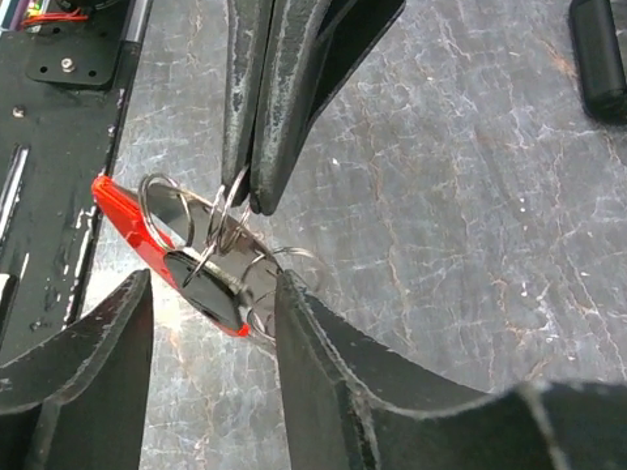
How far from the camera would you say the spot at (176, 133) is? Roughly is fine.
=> 41 cm
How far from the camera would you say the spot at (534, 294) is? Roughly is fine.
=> 39 cm
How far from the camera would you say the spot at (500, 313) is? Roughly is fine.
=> 39 cm
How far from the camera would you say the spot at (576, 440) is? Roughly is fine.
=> 3 cm
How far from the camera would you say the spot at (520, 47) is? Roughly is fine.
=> 47 cm
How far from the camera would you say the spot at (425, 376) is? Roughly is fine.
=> 8 cm
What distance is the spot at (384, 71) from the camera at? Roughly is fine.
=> 45 cm
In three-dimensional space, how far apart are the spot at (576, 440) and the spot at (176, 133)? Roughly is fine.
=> 40 cm
